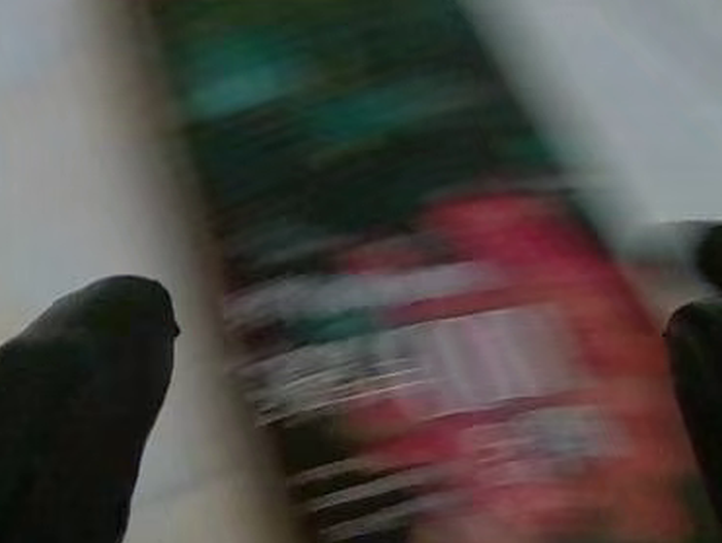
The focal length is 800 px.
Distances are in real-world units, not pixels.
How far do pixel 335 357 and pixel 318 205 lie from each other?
0.130 feet

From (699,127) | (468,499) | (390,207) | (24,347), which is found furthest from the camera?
(699,127)

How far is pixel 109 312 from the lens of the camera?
0.289ft

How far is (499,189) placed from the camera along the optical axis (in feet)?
0.733

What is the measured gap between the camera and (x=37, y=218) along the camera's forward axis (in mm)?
170

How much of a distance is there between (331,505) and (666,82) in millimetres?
221

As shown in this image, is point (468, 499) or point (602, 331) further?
point (602, 331)

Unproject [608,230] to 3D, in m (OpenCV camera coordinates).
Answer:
(0.073, -0.012, 0.234)

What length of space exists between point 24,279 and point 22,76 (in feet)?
0.182

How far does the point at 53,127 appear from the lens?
0.599 feet

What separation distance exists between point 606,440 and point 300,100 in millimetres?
116

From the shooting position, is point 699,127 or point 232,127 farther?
point 699,127

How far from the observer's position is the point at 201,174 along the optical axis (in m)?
0.189

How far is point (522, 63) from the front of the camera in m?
0.263

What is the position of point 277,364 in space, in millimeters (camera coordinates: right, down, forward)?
(-18, 20, 171)

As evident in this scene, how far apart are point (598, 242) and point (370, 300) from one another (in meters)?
0.081

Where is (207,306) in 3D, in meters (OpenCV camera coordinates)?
(-0.034, 0.008, 0.173)

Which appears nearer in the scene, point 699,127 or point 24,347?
point 24,347

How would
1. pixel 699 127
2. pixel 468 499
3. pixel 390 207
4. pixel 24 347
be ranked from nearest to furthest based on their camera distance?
1. pixel 24 347
2. pixel 468 499
3. pixel 390 207
4. pixel 699 127

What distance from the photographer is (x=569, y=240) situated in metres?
0.224

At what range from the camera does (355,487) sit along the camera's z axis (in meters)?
0.164

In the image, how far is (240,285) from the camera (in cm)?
17.7

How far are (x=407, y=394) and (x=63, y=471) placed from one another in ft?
0.381
